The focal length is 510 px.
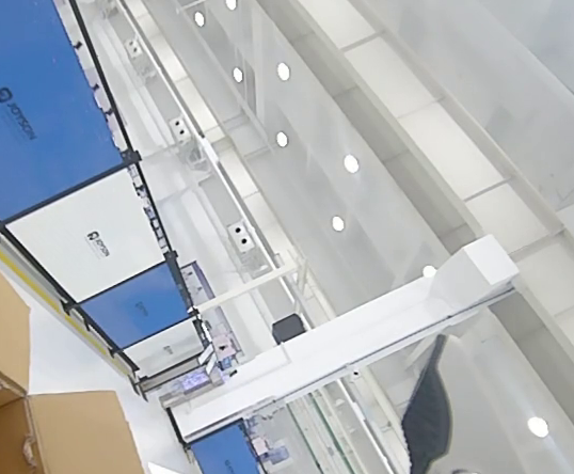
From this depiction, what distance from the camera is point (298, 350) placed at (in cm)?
522.6

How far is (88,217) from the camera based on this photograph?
12.106ft

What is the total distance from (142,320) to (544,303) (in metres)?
3.648

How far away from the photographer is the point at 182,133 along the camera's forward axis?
7085mm

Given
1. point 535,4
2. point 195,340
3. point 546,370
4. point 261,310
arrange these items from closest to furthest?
1. point 535,4
2. point 546,370
3. point 195,340
4. point 261,310

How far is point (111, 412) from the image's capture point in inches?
21.87

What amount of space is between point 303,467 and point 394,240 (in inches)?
126.24

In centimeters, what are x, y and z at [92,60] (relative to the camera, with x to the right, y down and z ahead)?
(-105.4, -97.9, 278.4)

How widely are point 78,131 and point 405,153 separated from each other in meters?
3.523

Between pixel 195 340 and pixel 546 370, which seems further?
pixel 195 340

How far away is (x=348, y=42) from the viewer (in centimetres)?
559.9

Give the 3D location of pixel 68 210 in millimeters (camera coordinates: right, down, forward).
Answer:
(-1553, -213, 3533)

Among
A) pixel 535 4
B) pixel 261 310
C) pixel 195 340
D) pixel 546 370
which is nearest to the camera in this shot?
pixel 535 4

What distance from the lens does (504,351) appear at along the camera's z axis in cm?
525.1

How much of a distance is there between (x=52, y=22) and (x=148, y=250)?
2.279 meters

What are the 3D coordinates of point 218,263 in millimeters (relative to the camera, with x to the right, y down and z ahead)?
(-881, 334, 6746)

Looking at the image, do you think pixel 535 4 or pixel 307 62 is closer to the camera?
pixel 535 4

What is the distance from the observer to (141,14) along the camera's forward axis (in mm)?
7238

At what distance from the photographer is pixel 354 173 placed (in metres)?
6.136

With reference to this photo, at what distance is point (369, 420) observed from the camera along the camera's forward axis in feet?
22.115

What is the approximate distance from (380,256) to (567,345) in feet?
7.718

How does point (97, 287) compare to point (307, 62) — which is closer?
point (97, 287)

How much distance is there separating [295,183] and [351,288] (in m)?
1.684
